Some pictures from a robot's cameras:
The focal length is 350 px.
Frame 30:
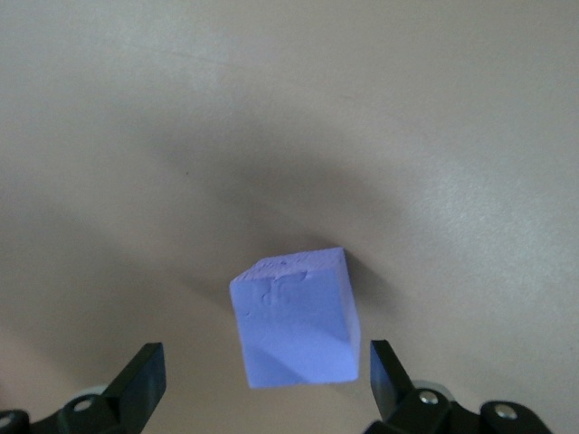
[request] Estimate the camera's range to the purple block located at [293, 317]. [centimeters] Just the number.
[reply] 17.4
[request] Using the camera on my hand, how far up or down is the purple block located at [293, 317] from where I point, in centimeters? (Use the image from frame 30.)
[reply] 0.9 up
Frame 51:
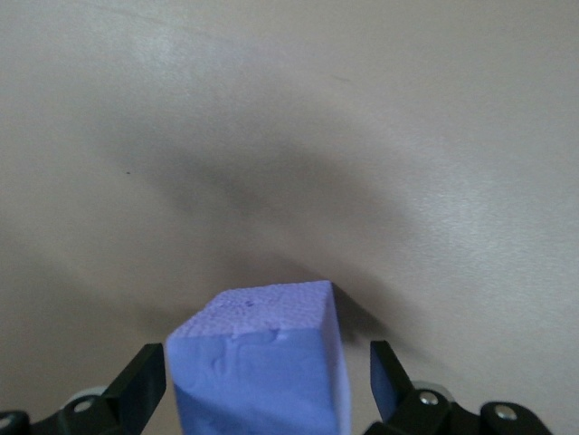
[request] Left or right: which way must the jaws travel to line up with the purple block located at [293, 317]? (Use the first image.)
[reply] right
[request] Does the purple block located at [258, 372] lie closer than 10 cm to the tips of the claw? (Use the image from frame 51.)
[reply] yes
